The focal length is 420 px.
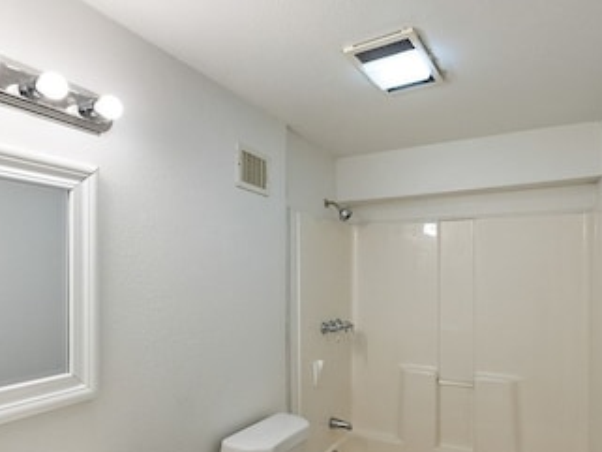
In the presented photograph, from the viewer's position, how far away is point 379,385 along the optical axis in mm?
2743

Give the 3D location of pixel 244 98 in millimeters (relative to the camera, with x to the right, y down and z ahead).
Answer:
(-240, -548, 2012)

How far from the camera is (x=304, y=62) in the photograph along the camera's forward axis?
169cm

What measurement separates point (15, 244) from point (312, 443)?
71.1 inches

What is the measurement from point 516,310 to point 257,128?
1800 millimetres

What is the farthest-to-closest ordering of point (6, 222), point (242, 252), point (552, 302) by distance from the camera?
1. point (552, 302)
2. point (242, 252)
3. point (6, 222)

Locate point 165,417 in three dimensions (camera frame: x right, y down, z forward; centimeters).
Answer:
(-48, 69, 146)

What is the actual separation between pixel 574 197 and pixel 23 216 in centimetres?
256

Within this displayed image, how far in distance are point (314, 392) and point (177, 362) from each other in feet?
3.52

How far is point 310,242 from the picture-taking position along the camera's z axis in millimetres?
2436

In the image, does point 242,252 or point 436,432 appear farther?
point 436,432

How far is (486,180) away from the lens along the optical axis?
94.4 inches

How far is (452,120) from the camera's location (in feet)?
7.28

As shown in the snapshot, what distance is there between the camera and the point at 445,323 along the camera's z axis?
2606 millimetres

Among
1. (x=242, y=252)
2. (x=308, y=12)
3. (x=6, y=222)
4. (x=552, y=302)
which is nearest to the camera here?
(x=6, y=222)

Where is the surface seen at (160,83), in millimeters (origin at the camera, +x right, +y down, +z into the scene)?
(-489, -485, 1615)

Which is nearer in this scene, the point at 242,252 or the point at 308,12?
the point at 308,12

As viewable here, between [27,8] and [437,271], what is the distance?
2324 mm

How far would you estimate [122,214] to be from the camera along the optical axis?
1.42 metres

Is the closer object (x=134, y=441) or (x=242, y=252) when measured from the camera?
(x=134, y=441)

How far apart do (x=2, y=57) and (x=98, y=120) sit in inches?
9.9

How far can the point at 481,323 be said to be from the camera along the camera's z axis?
250 cm

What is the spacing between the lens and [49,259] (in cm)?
123
